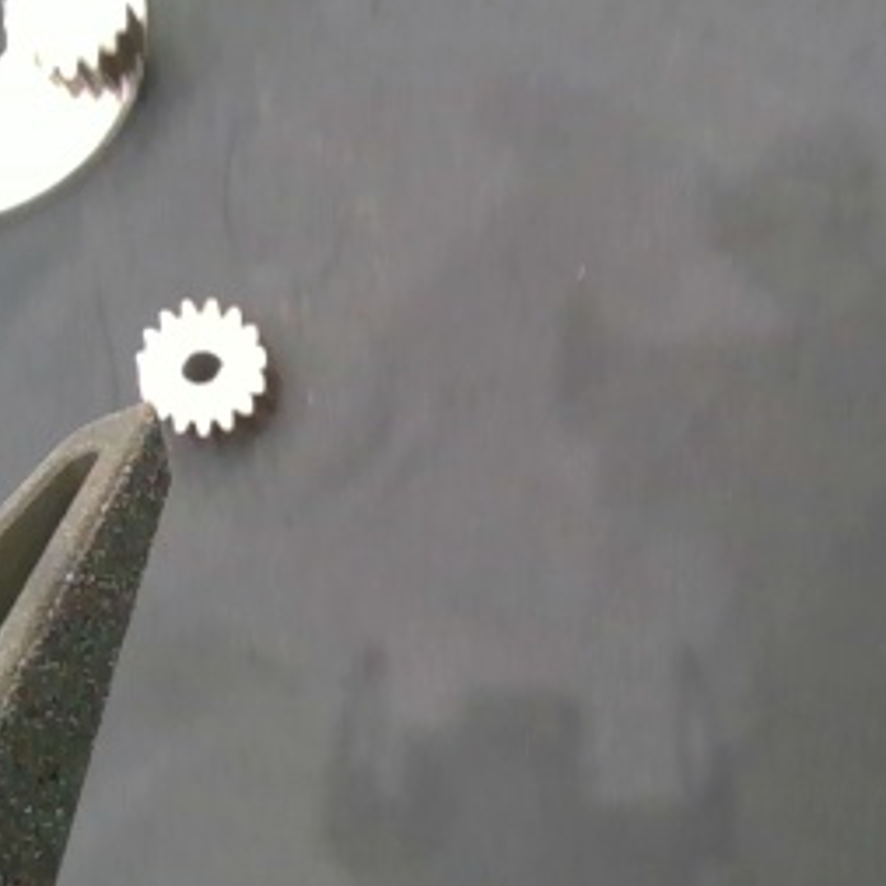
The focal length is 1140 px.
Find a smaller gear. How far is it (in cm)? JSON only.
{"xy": [204, 362], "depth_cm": 37.8}
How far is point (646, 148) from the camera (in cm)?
40.5
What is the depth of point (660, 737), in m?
0.377
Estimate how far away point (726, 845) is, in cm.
37.1
